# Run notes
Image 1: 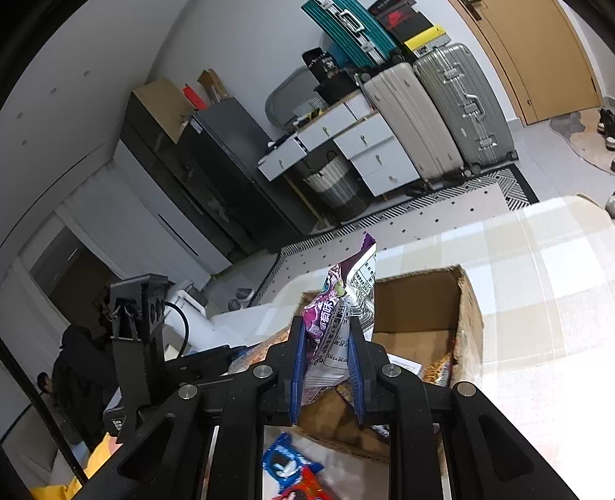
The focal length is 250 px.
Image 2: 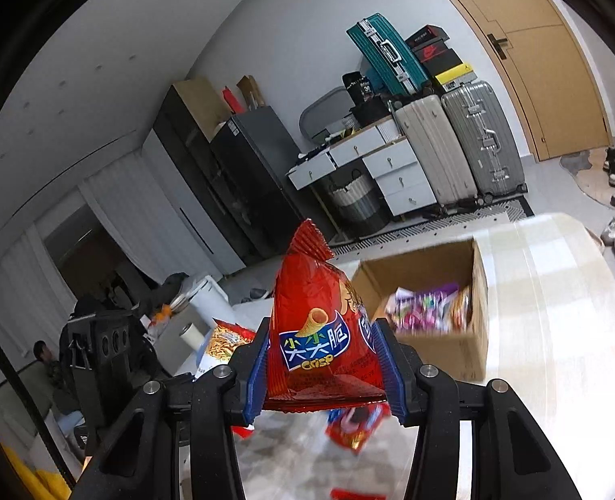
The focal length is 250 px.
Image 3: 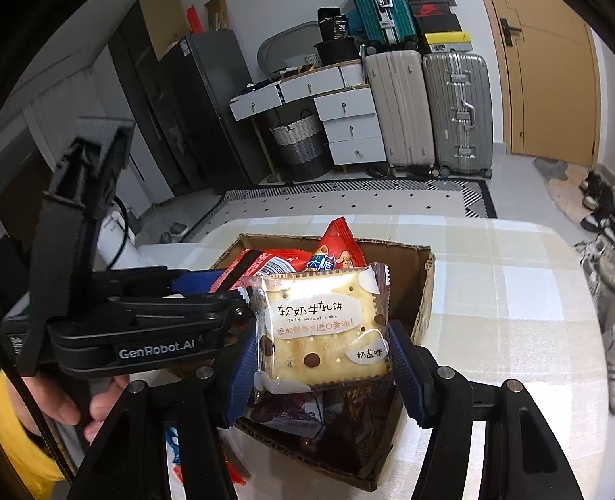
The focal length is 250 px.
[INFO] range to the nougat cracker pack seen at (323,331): 0.11 metres
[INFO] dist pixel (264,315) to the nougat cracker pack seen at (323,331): 0.03 metres
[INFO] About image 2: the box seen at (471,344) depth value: 0.20 metres
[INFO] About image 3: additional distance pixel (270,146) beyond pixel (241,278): 1.83 metres
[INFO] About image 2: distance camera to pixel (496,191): 1.31 metres
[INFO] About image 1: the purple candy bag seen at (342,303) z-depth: 0.12 metres
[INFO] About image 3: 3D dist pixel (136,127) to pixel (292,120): 2.29 metres
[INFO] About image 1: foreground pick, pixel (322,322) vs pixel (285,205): pixel (322,322)
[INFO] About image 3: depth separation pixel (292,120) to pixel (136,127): 0.61 metres
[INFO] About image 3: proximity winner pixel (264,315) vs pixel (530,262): pixel (264,315)
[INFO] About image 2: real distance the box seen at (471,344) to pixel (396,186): 1.75 metres
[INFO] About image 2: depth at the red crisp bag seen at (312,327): 0.09 metres
